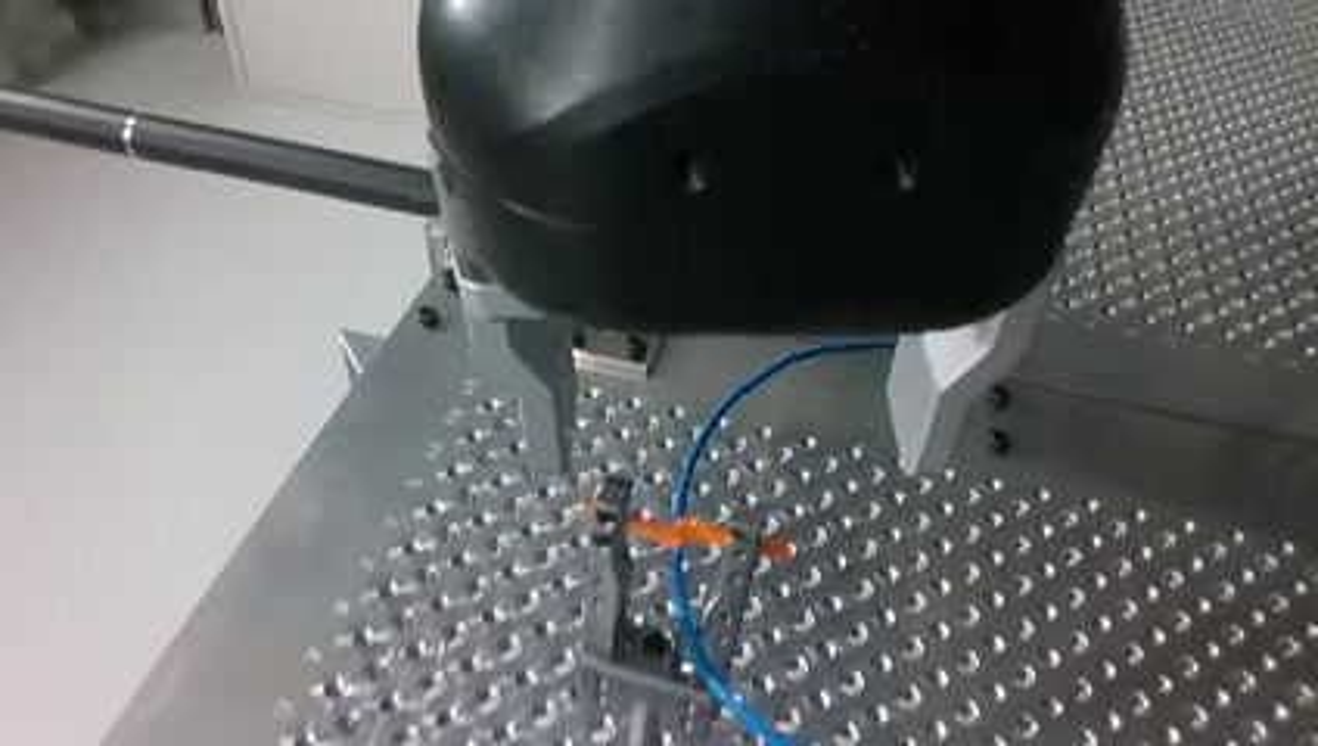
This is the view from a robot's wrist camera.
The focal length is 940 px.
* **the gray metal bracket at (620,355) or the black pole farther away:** black pole
